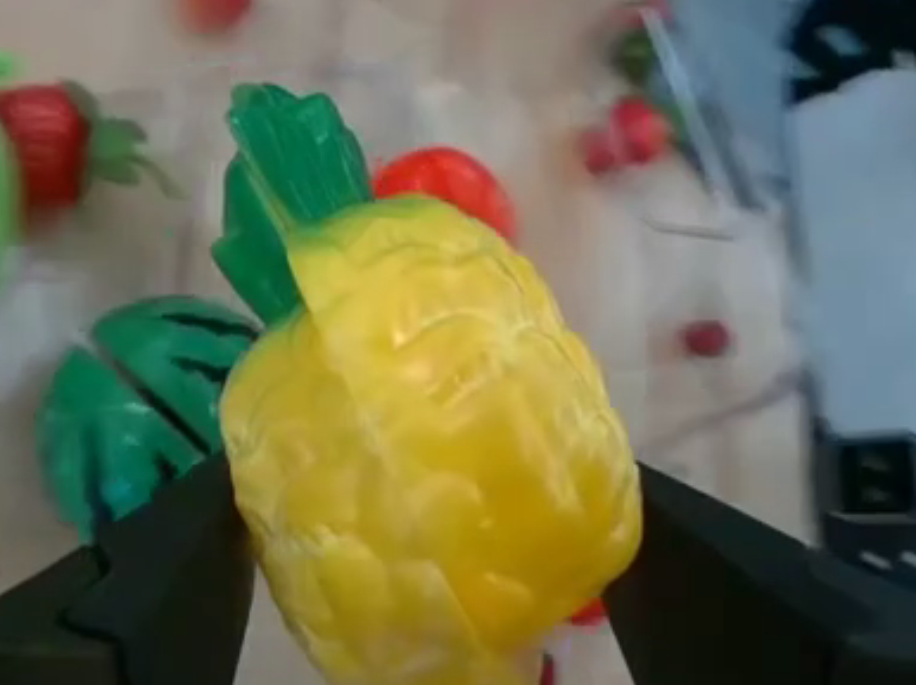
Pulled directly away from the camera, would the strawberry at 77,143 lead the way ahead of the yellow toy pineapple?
yes
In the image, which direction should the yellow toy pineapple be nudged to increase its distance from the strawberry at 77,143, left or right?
right
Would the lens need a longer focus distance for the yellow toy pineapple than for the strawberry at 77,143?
no
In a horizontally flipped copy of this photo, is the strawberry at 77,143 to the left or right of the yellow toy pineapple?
right
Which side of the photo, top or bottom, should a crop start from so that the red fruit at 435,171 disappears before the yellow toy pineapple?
top
